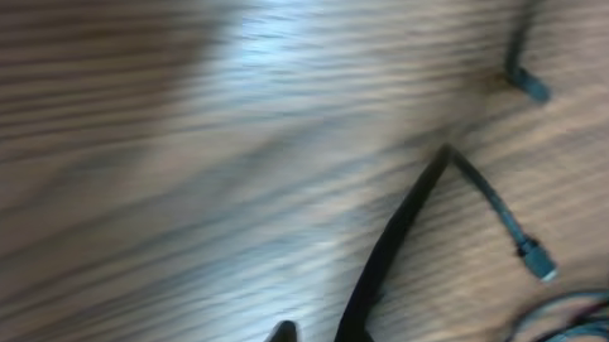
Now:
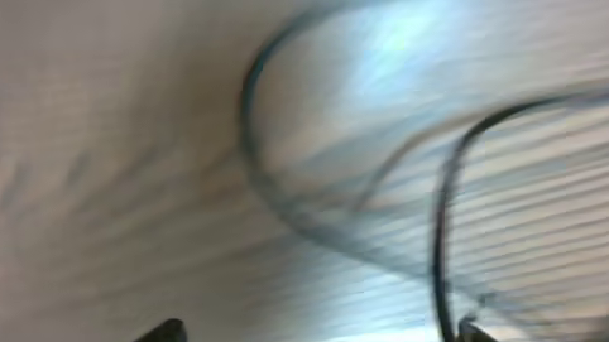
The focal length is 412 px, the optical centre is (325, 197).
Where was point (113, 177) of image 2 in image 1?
out of view
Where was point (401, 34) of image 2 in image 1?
[286, 27]
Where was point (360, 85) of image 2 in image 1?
[237, 91]
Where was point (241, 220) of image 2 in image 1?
[85, 273]
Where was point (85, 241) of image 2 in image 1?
out of view
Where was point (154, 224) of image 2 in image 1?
out of view
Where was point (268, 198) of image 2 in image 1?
[121, 242]
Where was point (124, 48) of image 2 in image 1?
out of view
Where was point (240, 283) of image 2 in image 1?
out of view
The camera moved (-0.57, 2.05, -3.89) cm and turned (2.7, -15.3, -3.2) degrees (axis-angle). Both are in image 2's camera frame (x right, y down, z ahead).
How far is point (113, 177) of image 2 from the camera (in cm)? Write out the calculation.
In image 1: out of view, so can't triangulate
Depth by eye ≈ 19.7 cm
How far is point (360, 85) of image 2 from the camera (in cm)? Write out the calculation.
In image 1: (237, 91)
Lens distortion: small
With the camera's turn undone = (237, 91) rotated by (-2.7, 15.3, 3.2) degrees = (354, 112)
Shift in y = 112 - 85 = 27 px
Pixels from centre = 112 - 197 = -85 px
Depth = (focal length × move down - pixels from centre × move ahead) / shift = (412 × 2.05 - (-85) × (-3.89)) / 27 = (844.6 - 330.65) / 27 = 513.95 / 27 = 19.0 cm
